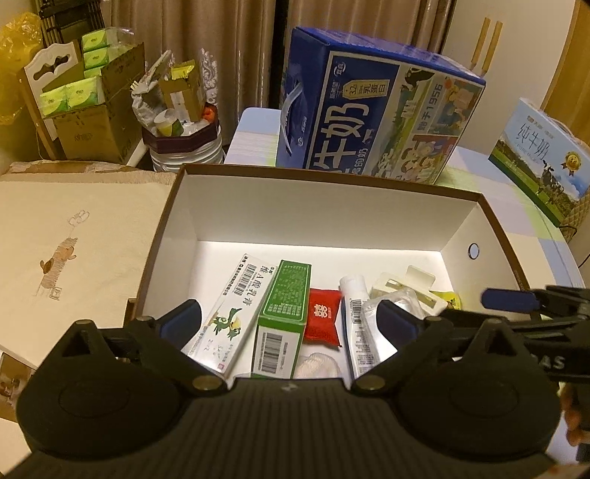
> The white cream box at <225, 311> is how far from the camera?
approximately 24.9 cm
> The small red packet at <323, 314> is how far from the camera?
approximately 26.5 cm
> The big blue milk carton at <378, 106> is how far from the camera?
approximately 28.6 cm
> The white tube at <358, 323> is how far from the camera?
approximately 26.5 cm
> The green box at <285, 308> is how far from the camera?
approximately 17.7 cm
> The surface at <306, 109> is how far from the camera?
approximately 28.0 cm
